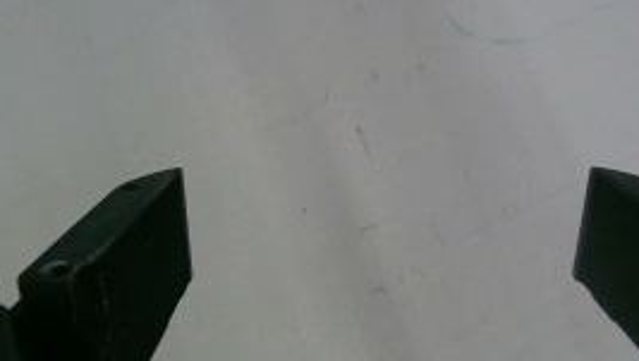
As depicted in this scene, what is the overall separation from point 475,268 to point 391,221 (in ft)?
0.139

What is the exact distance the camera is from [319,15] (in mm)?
248

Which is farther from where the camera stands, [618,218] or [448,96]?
[448,96]

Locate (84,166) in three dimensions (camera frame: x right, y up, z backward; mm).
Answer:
(-105, 7, -237)

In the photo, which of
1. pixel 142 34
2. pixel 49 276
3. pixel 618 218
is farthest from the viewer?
pixel 142 34

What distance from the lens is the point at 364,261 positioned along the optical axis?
0.229 meters

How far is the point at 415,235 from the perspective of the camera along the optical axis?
0.759ft

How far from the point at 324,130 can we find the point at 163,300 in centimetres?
15.8

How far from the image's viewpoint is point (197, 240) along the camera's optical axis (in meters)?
0.231

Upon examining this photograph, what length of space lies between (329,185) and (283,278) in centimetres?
4.6

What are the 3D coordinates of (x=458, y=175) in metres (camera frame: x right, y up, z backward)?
(0.063, 0.002, -0.236)

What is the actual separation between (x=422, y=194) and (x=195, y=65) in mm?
121

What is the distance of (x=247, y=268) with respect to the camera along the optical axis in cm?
22.9

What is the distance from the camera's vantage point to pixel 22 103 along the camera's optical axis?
0.242m

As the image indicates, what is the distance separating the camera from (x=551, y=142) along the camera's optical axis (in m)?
0.238

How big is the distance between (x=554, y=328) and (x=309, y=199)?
121mm

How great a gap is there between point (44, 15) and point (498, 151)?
22.4 cm

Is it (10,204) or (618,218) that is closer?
(618,218)

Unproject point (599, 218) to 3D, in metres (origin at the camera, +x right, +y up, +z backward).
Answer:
(0.051, -0.007, -0.092)

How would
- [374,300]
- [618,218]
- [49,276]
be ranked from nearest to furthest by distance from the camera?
[49,276] < [618,218] < [374,300]

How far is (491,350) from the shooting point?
223 mm

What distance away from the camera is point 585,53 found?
245mm

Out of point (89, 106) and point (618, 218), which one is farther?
point (89, 106)
